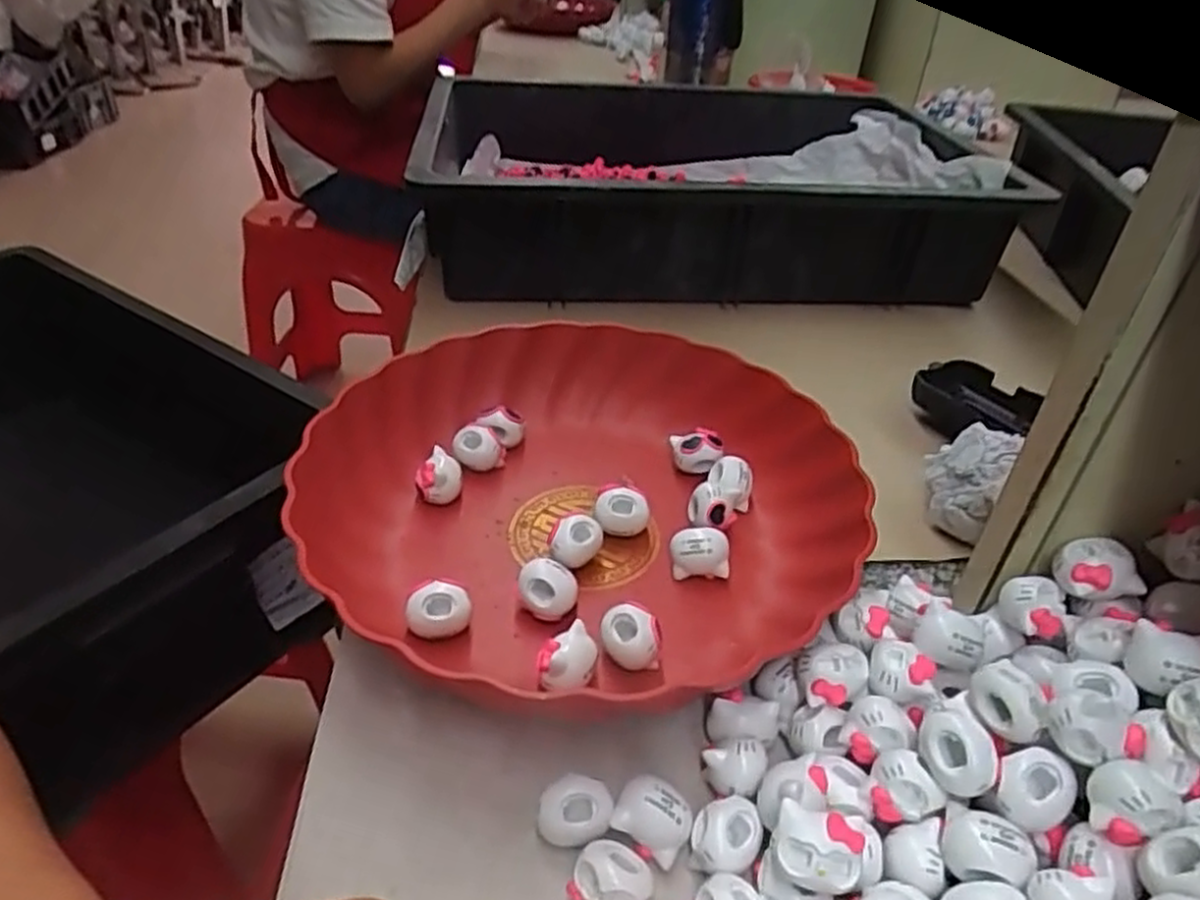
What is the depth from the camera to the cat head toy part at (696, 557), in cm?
34.5
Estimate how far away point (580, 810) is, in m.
0.24
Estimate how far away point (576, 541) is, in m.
0.34
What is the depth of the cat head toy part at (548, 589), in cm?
32.1
